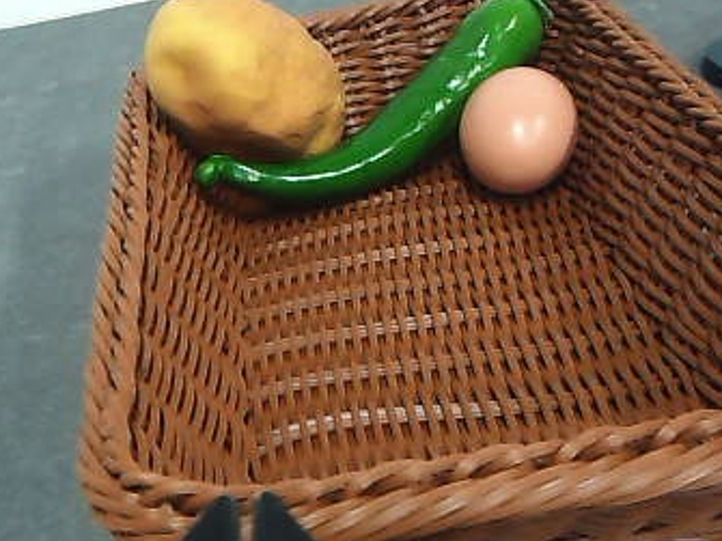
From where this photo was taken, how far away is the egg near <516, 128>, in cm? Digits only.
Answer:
35.6
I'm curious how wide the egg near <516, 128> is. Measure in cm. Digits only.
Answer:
4.1
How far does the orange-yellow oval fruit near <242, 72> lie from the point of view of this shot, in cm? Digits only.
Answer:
35.6
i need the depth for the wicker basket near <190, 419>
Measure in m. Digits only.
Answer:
0.270
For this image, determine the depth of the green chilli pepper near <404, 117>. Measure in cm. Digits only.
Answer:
39.0
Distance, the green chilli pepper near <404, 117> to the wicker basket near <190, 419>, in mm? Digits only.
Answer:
177
